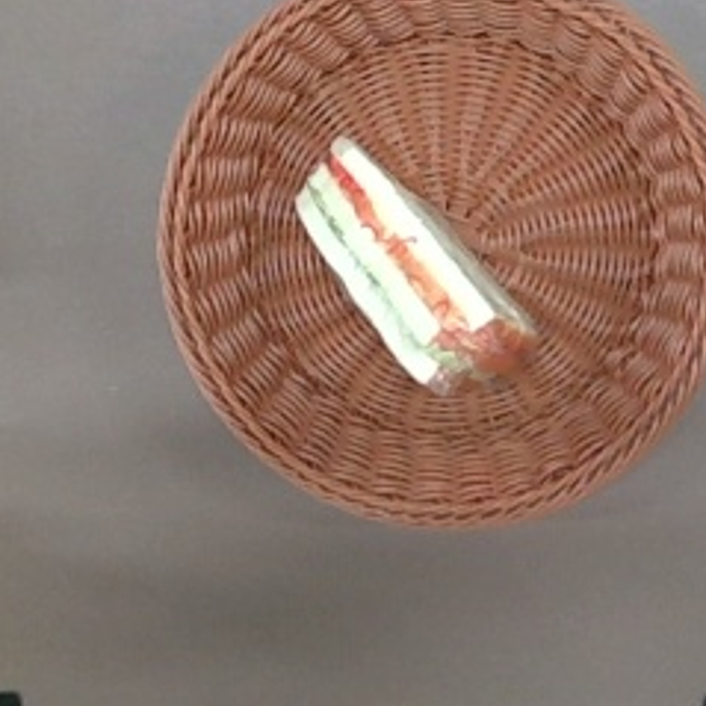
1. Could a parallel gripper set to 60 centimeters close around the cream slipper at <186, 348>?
No cream slipper in view, so I can't say.
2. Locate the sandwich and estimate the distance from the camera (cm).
<409, 264>, 53.6 centimeters
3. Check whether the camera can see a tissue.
no
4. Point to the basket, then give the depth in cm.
<627, 125>, 60.0 centimeters
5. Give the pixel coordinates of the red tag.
I can't find the red tag in this picture.
